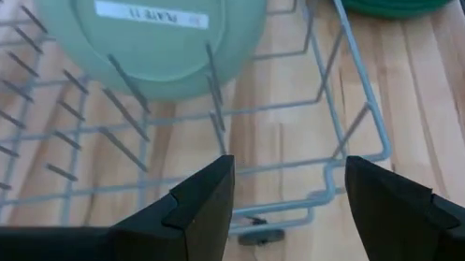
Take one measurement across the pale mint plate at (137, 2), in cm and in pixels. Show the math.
Physical size ≈ 17.0 cm
Opposite edges: (44, 22), (264, 22)
Apparent size = 264 − 44 = 220 px
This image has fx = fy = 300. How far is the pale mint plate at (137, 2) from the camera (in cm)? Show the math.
Distance = focal length × physical size ÷ apparent size = 300 × 17.0 ÷ 220 = 23.2 cm
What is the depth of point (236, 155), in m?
0.337
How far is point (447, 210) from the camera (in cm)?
6.5
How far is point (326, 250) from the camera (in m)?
0.292
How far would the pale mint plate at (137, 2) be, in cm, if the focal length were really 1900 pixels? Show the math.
Distance = focal length × physical size ÷ apparent size = 1900 × 17.0 ÷ 220 = 146.8 cm
